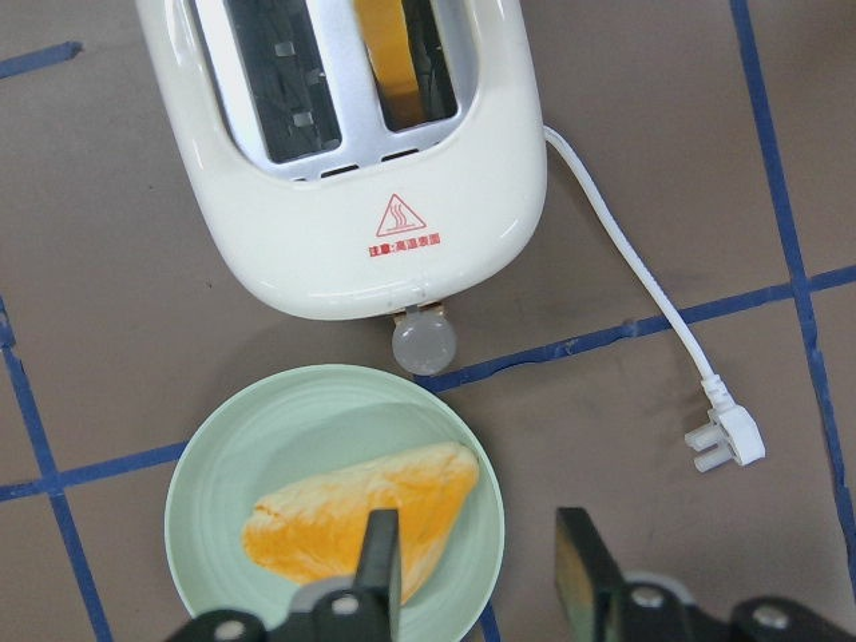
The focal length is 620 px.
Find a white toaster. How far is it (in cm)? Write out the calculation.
Pixel: (387, 226)
Edge pixels: (183, 159), (545, 159)
Size in the image = 545 - 183 = 362 px
Physical size ~ 12.7 cm
Depth = focal length * physical size / size in the image = 620 * 12.7 / 362 = 21.8 cm
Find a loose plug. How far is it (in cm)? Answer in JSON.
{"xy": [722, 442], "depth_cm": 37.3}
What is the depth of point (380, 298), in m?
0.222
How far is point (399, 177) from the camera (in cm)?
21.4
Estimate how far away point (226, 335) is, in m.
0.374
